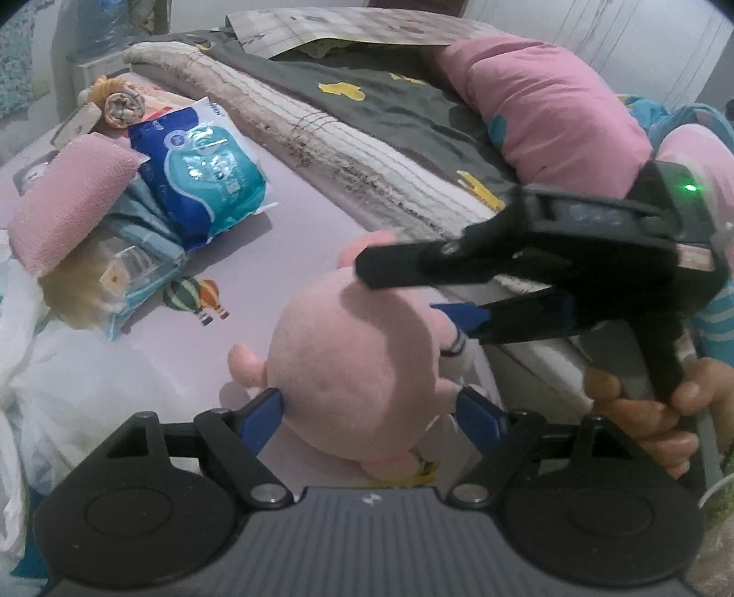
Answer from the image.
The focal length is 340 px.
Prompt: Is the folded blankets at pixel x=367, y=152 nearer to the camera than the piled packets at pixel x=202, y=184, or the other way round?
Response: The piled packets.

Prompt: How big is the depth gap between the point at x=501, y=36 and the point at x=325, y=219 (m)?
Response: Around 0.126 m.

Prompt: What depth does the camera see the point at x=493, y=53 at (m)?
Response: Around 0.407 m.

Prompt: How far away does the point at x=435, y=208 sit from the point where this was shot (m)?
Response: Around 0.284 m.

